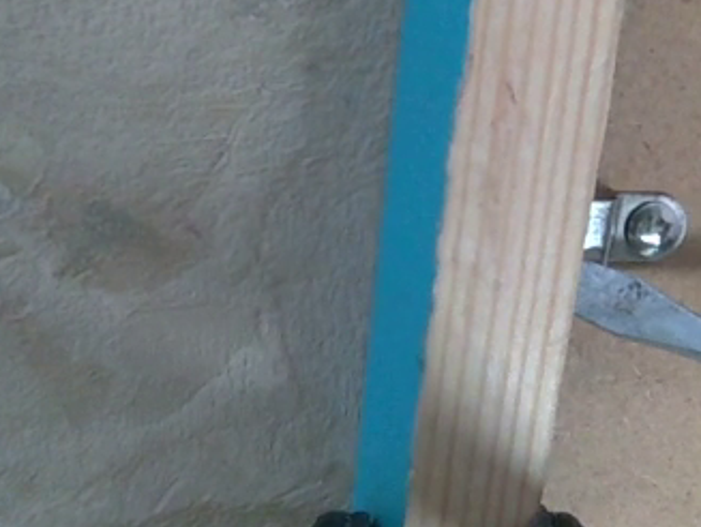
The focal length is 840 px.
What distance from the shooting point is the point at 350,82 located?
0.290 feet

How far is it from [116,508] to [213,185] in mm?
39

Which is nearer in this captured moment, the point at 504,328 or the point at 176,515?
the point at 504,328

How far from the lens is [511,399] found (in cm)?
8.0

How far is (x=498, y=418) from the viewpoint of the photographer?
81mm

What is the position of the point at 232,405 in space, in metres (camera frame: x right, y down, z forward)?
(-0.013, 0.016, 0.097)

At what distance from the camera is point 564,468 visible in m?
0.104

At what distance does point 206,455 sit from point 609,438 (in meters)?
0.049

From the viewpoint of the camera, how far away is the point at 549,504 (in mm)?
105

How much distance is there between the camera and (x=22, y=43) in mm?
81

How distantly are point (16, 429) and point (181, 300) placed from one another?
0.073ft

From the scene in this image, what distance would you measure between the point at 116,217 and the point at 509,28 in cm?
4.4

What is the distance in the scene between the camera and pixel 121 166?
0.087 meters

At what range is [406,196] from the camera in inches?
3.28

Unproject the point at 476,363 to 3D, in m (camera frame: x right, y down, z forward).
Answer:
(0.012, 0.009, 0.078)

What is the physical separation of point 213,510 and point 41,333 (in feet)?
0.095

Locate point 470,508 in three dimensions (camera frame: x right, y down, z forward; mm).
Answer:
(12, 24, 82)

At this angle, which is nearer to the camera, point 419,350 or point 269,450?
point 419,350

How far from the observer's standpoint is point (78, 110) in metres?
0.084
